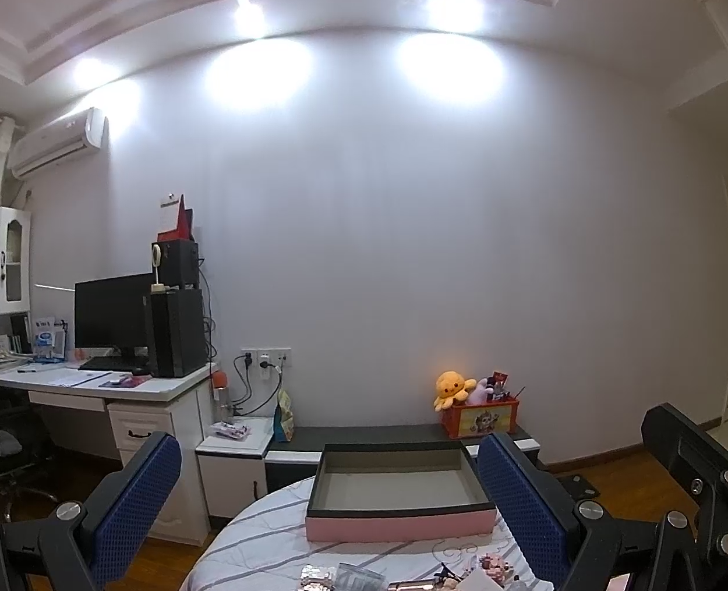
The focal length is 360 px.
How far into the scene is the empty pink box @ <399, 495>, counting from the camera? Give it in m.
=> roughly 0.54 m
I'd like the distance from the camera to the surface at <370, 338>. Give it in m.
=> roughly 1.63 m
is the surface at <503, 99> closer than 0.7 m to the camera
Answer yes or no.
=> no
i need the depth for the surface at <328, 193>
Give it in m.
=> roughly 1.63 m
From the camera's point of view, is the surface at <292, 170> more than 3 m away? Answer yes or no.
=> no
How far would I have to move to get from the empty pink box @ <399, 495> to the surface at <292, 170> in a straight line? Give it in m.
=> roughly 1.49 m
